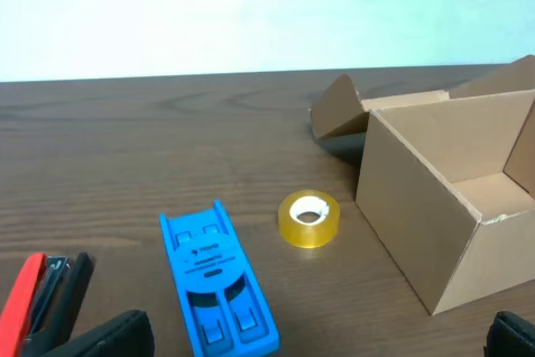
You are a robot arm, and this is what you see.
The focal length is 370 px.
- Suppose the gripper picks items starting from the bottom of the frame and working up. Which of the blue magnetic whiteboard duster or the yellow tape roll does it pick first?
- The blue magnetic whiteboard duster.
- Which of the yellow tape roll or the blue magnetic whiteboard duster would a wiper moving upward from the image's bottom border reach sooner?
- The blue magnetic whiteboard duster.
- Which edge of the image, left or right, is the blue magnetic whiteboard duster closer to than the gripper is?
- Left.
